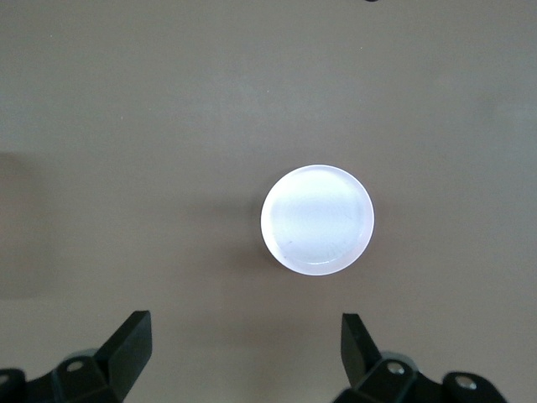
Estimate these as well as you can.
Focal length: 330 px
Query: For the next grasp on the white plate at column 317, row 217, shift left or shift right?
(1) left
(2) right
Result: (2) right
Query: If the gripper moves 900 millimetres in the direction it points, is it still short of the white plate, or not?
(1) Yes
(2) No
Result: (2) No
